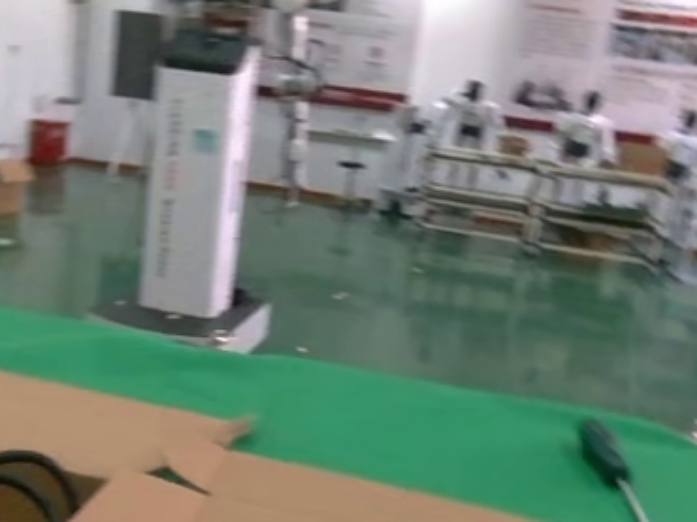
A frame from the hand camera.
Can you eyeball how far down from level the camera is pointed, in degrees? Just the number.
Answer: 10
